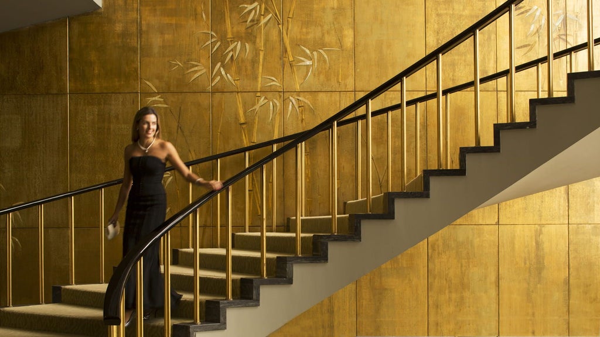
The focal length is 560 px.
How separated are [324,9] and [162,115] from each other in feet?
7.13

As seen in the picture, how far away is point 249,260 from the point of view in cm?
426

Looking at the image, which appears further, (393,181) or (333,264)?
(393,181)

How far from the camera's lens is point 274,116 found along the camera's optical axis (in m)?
6.25

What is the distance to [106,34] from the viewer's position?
246 inches

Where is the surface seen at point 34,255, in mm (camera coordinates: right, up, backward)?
(-2919, -962, -6152)

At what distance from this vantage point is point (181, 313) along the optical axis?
12.6 feet

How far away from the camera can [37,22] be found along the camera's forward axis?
245 inches

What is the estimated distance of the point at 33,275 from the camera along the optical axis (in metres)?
6.13

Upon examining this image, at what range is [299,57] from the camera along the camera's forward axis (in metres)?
6.29

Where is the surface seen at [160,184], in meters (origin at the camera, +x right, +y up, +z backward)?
(-0.90, -0.10, -3.62)

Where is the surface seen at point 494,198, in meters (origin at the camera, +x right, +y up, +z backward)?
(1.45, -0.22, -4.18)

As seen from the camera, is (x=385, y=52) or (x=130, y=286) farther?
(x=385, y=52)

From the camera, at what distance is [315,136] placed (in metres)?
6.21

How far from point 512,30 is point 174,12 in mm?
3899

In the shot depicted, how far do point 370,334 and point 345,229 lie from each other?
2318mm

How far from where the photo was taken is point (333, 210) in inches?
159

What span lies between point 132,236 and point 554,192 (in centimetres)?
466

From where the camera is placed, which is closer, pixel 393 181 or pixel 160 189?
pixel 160 189

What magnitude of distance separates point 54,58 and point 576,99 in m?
5.28

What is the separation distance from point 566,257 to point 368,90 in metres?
2.83
